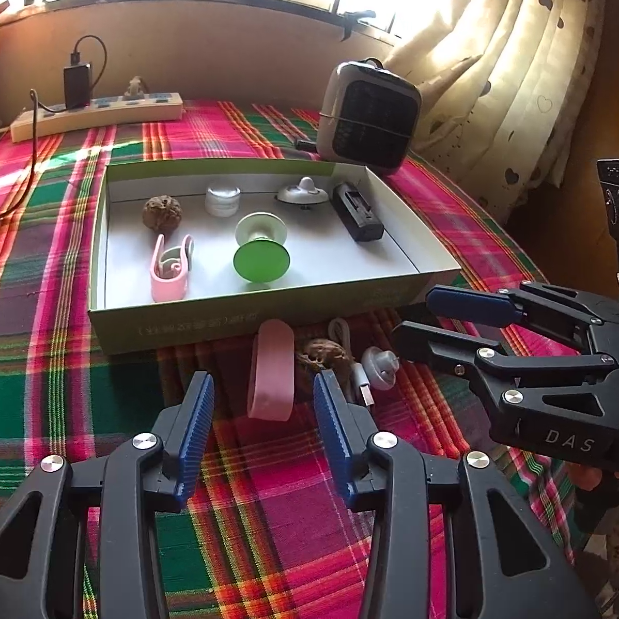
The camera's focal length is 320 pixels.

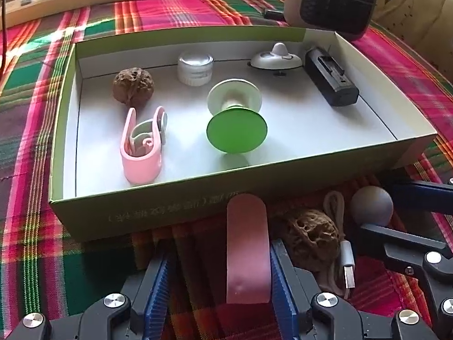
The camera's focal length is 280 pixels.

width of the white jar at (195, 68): 2.6 cm
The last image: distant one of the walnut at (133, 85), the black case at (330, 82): the black case
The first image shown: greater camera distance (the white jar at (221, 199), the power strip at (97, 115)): the power strip
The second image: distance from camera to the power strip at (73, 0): 30.0 cm
